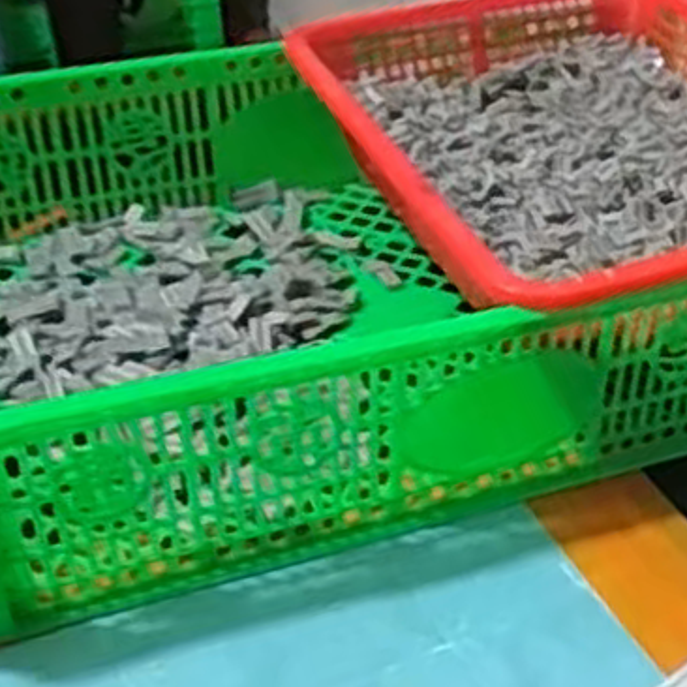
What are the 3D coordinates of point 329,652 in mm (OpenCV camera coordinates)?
(-5, 114, 474)

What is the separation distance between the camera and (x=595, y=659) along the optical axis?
47.0 cm

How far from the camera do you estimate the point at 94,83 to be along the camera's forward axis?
2.203ft

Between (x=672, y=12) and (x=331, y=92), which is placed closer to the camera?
(x=331, y=92)

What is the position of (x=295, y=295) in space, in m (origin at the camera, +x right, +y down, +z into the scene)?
(-0.023, -0.023, 0.636)

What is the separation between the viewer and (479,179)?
2.215 ft

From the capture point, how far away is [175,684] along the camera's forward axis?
1.520 ft

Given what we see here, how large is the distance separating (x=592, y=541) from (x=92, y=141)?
33.4cm

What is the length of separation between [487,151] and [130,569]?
12.52 inches

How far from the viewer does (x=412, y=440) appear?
519 mm

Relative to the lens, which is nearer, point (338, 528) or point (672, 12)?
point (338, 528)

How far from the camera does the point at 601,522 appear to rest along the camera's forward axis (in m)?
0.535

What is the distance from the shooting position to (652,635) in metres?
0.481

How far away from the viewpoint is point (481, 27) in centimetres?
74.1

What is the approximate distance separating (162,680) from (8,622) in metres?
0.063

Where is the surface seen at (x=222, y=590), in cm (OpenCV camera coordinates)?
(-4.7, 9.6, 50.6)

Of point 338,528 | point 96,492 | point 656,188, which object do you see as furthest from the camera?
point 656,188

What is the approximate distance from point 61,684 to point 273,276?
247 millimetres

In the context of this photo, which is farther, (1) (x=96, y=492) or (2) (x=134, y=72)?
(2) (x=134, y=72)

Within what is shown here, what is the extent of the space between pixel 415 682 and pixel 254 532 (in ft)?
0.312

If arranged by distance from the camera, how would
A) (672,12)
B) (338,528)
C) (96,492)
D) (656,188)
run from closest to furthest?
(96,492)
(338,528)
(656,188)
(672,12)

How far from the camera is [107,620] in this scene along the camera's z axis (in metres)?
0.493

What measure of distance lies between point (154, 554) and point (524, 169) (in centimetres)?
30.3
